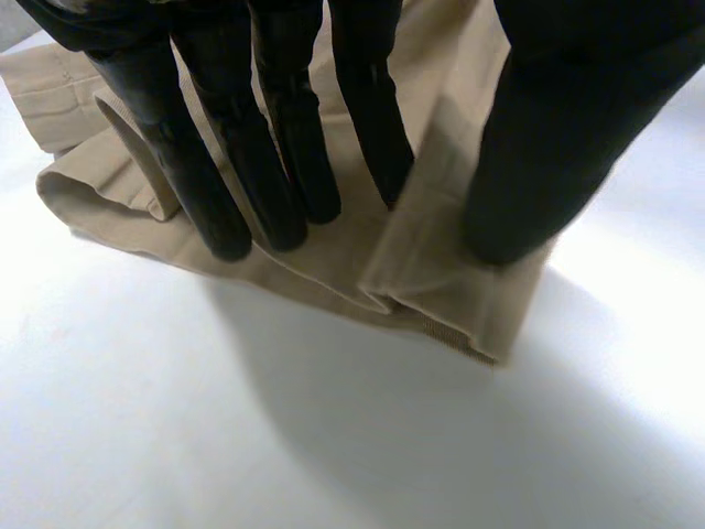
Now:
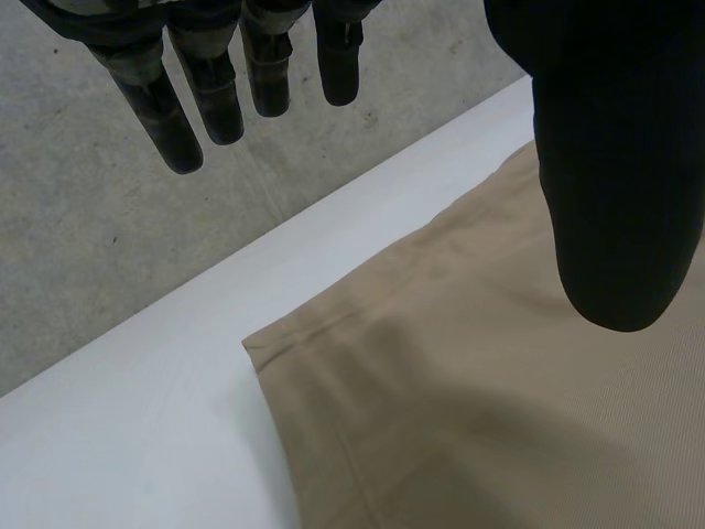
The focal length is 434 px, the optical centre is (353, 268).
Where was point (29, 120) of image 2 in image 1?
out of view
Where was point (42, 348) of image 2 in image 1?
out of view
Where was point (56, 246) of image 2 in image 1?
out of view
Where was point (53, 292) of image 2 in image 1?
out of view
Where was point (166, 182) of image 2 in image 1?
out of view
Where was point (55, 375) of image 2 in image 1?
out of view
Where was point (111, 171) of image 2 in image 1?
out of view
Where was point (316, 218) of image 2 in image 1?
out of view
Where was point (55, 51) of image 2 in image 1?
out of view
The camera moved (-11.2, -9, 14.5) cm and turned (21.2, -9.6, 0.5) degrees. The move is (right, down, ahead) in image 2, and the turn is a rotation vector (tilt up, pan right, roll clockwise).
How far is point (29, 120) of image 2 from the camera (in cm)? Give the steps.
Same point in image 1: out of view, so can't triangulate
Depth ≈ 50.5 cm
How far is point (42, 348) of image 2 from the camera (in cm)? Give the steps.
Same point in image 1: out of view, so can't triangulate
Depth ≈ 56.2 cm
